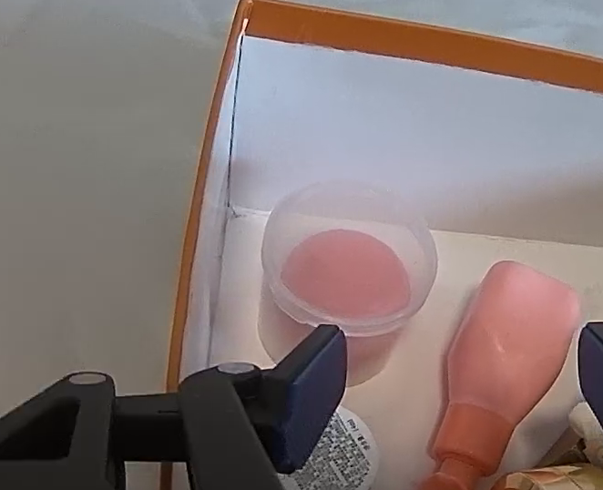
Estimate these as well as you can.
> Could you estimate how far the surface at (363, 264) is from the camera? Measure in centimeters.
23.9
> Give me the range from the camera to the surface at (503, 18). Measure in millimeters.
443
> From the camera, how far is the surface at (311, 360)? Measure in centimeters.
12.5
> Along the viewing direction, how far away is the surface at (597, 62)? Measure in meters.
0.230
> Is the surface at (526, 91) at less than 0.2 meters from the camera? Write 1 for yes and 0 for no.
0
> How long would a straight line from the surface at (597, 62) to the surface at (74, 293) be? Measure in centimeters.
22.5
